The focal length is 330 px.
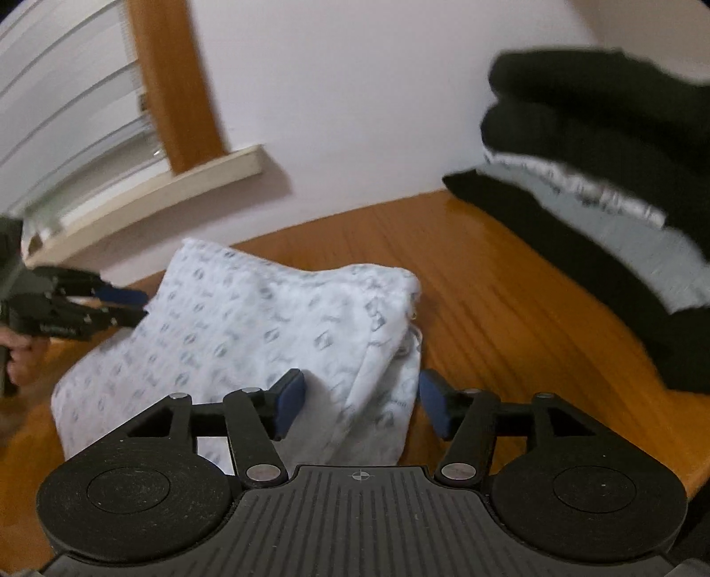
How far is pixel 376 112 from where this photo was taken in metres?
0.359

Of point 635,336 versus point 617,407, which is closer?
point 617,407

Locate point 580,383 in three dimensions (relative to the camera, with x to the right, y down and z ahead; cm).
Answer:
(13.1, 5.5, 16.6)

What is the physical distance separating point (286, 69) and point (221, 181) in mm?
148

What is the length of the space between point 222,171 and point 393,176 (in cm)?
21.1

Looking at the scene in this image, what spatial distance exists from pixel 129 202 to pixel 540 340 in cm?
42.9

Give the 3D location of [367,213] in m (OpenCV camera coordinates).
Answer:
(0.005, -0.098, 0.405)

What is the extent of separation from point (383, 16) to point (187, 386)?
415 mm

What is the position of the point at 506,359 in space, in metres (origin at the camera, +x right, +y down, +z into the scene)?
(0.091, 0.042, 0.196)

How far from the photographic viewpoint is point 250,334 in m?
0.183

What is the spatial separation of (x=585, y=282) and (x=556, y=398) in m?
0.188

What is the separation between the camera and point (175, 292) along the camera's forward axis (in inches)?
10.53

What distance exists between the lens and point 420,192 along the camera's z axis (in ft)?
1.402

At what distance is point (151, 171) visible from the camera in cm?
41.0

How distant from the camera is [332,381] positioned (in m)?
0.146

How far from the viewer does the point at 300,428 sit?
5.34 inches

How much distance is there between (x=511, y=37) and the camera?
321 mm

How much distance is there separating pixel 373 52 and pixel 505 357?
13.81 inches

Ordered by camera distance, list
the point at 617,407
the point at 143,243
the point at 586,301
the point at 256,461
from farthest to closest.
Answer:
the point at 143,243, the point at 586,301, the point at 617,407, the point at 256,461

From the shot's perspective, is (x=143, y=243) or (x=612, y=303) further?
(x=143, y=243)

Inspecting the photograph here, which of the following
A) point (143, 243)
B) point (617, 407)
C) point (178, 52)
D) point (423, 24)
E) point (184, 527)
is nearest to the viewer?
point (184, 527)

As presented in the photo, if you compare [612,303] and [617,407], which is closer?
[617,407]

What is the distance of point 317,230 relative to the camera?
15.49 inches
